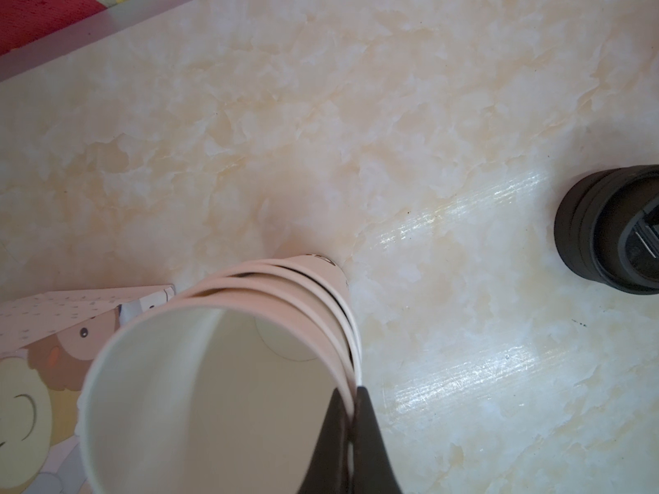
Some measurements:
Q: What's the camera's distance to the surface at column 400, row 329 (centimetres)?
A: It's roughly 24.8 centimetres from the lens.
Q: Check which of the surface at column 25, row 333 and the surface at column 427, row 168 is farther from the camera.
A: The surface at column 427, row 168 is further away.
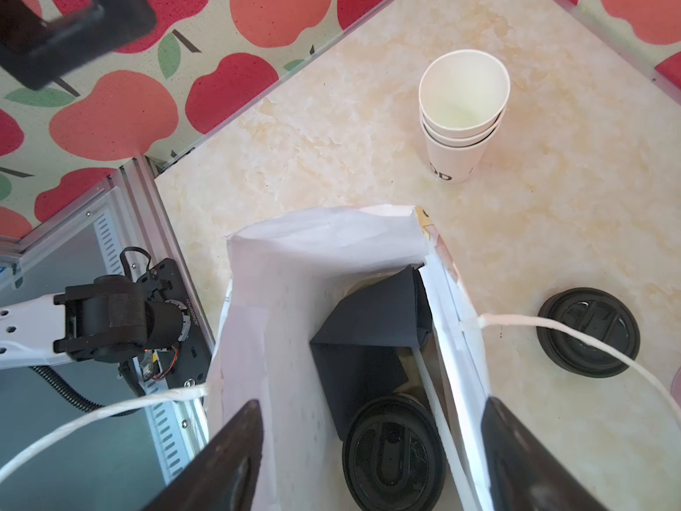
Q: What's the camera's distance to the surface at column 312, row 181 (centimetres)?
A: It's roughly 47.5 centimetres from the lens.
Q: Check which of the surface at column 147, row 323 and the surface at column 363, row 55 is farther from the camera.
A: The surface at column 363, row 55 is further away.
